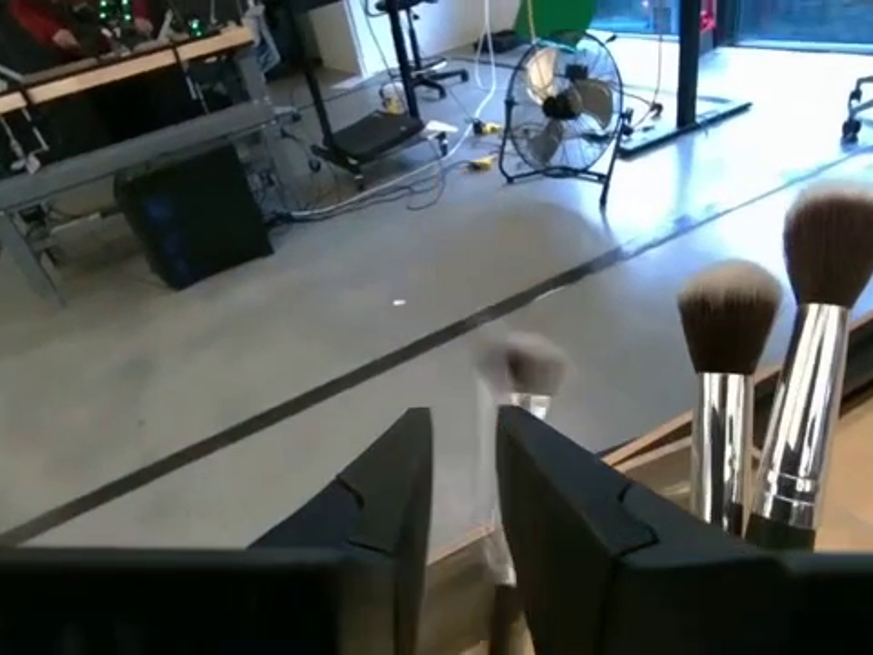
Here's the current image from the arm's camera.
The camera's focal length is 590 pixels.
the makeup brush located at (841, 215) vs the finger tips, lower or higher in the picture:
higher
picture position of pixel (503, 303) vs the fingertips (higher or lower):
higher
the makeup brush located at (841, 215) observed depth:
11.7cm
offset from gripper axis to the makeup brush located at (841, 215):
7.6cm to the right, 3.7cm up
